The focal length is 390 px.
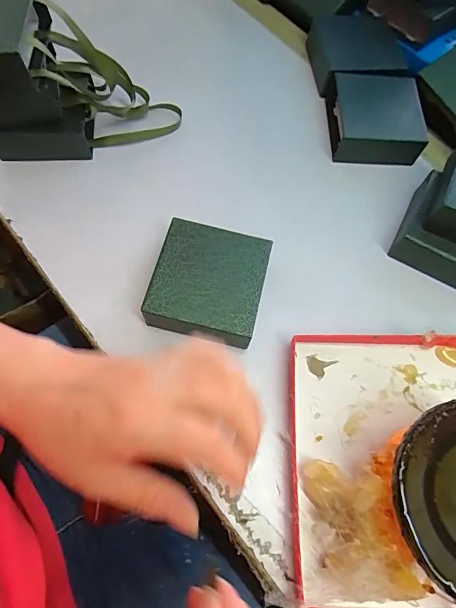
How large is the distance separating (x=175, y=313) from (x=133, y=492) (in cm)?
13.9

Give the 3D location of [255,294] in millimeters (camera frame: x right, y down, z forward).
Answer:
(22, -7, 323)

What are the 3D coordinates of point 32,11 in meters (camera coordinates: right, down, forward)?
(-0.170, -0.255, 0.344)

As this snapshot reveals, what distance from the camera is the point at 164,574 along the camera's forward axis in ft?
1.275

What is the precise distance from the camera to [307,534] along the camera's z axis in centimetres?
29.0

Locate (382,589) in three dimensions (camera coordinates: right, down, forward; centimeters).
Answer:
(9.6, 17.7, 24.5)

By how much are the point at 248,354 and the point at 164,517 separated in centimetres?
15.8

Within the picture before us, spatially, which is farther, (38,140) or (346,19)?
(346,19)

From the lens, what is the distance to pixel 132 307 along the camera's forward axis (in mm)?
345

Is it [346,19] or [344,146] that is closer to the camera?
[344,146]

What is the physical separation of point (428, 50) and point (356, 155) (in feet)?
0.696

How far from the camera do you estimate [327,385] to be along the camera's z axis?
328 mm

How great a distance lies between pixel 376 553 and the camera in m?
0.242

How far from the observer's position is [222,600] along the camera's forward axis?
0.204 metres

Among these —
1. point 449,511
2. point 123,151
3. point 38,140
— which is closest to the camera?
point 449,511

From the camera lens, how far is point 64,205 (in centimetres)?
46.0

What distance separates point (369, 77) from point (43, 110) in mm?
342

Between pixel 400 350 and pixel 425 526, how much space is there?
144 mm

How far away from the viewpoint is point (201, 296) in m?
0.318

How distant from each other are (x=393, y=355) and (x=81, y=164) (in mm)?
354

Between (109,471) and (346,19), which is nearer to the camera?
(109,471)

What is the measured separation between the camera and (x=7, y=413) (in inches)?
8.68

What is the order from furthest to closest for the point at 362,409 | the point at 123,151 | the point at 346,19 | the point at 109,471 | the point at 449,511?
1. the point at 346,19
2. the point at 123,151
3. the point at 362,409
4. the point at 449,511
5. the point at 109,471
